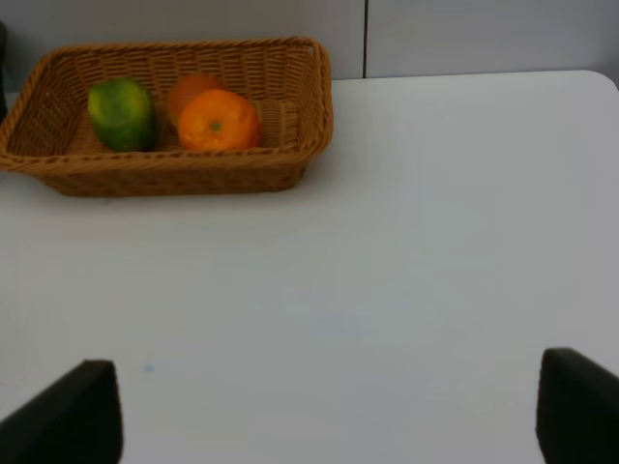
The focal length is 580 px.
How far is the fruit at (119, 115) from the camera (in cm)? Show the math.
True span ≈ 5.7 cm
Edges: (92, 121), (154, 109)
Apparent span = √((154 - 92)² + (121 - 109)²) = 63 px
Depth = focal length · true span / apparent span = 580 · 5.7 / 63 = 52.5 cm
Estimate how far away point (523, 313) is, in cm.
44.5
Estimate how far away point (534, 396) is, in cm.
39.7
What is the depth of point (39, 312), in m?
0.470
